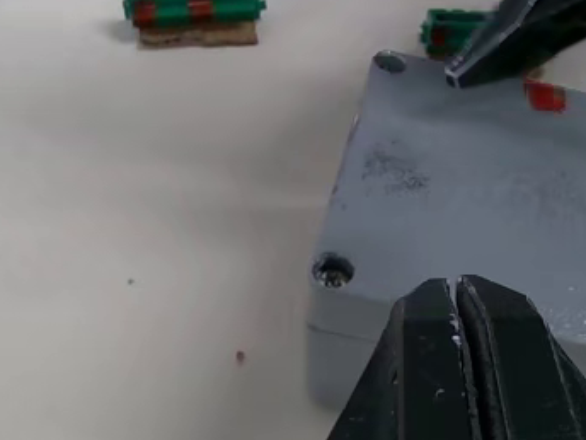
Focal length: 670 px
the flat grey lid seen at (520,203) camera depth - 0.129 m
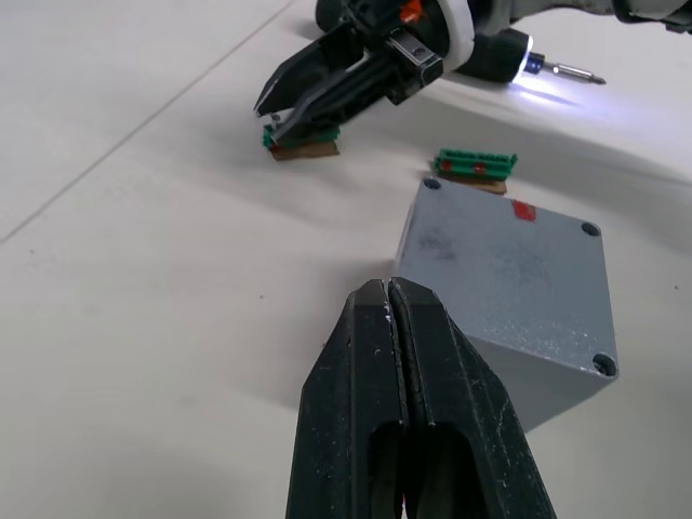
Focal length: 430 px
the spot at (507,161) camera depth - 0.231 m
